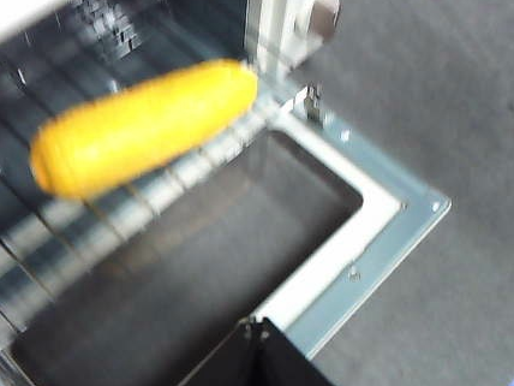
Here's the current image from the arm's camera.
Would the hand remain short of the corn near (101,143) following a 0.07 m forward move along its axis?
Yes

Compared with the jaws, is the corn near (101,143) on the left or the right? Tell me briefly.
Looks like left.

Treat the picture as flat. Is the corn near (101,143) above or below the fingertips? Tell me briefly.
In the picture, the corn near (101,143) is above the fingertips.

